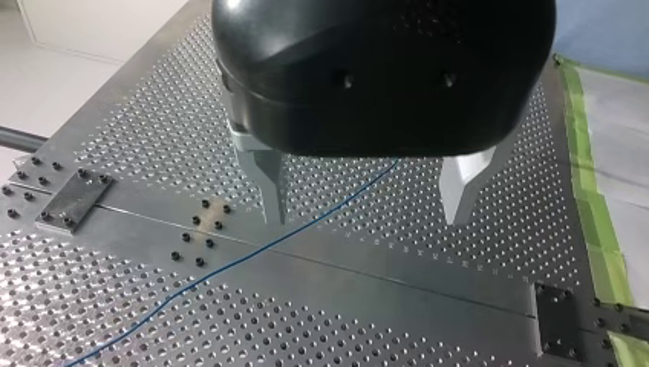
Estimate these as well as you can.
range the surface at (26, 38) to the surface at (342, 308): 2104 millimetres.
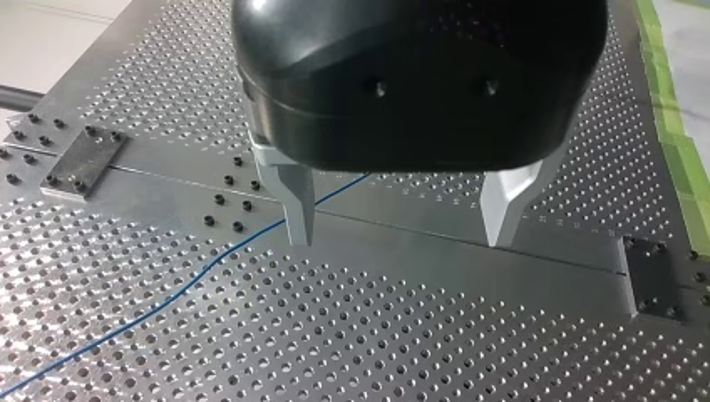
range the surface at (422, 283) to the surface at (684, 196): 373 millimetres.
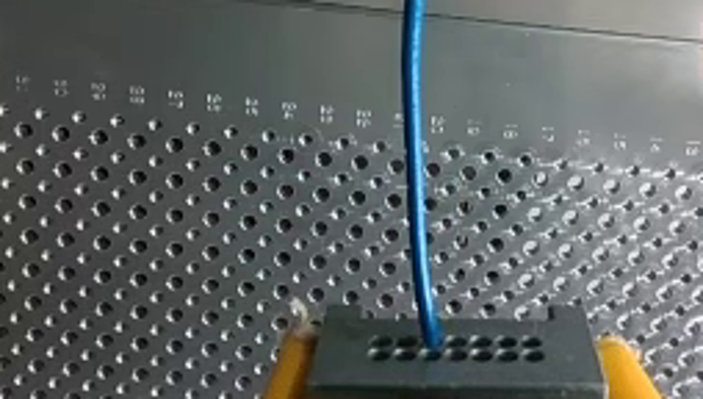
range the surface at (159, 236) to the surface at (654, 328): 289 millimetres.
